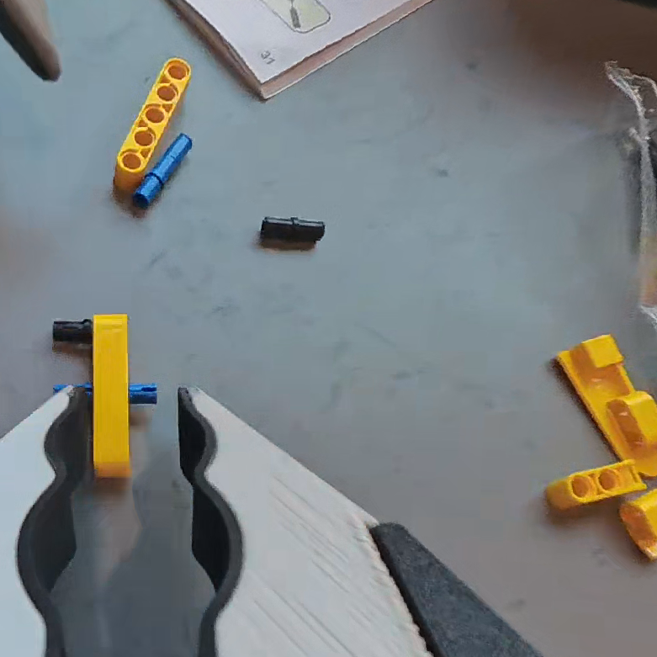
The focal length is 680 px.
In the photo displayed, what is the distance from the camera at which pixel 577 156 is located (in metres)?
0.246

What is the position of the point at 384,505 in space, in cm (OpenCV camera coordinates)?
(1.3, 4.4, 16.9)

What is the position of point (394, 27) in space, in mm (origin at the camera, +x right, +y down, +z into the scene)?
(15, -88, 242)

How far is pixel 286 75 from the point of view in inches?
8.56

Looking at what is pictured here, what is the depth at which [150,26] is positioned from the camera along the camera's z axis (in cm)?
20.8

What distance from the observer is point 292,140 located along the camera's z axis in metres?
0.208

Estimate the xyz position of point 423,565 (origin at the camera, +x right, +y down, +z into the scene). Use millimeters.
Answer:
(12, 32, 93)

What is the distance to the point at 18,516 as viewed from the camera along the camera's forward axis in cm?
8.6

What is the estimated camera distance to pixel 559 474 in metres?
0.192

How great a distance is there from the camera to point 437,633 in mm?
80

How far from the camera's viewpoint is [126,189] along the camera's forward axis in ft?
0.591

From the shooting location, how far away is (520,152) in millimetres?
238
